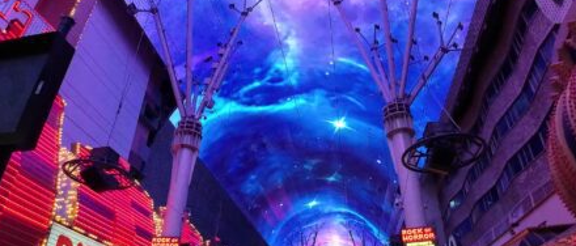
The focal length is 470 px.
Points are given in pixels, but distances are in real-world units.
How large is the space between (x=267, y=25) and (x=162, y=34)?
33.5 feet

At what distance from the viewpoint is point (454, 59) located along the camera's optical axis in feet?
96.2

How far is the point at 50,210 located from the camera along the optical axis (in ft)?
39.9

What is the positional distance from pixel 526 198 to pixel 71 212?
15648 millimetres

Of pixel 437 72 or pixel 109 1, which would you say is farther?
pixel 437 72

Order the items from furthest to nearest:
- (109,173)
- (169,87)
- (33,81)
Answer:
1. (169,87)
2. (109,173)
3. (33,81)

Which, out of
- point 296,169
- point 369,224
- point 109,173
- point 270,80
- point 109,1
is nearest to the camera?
point 109,173

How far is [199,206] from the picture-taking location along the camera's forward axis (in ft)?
110

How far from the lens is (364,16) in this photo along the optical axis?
1185 inches

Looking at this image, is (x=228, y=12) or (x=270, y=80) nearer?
(x=228, y=12)

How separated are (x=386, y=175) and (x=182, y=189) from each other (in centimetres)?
2643

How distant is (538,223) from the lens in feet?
52.0

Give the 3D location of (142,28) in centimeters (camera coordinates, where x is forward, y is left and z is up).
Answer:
(2355, 733, 476)

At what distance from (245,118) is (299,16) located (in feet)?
35.5

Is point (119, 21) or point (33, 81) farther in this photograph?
point (119, 21)

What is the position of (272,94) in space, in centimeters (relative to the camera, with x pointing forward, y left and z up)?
(3734, 120, 224)

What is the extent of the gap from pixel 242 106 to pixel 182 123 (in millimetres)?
14099

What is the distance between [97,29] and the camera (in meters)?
20.5

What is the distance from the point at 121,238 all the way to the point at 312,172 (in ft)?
120

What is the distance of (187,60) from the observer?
24.1 meters

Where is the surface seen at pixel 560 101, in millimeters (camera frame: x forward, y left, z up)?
(8130, -4740, 374)

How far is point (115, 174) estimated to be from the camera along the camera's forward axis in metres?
15.4

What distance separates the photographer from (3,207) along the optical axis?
1061 cm
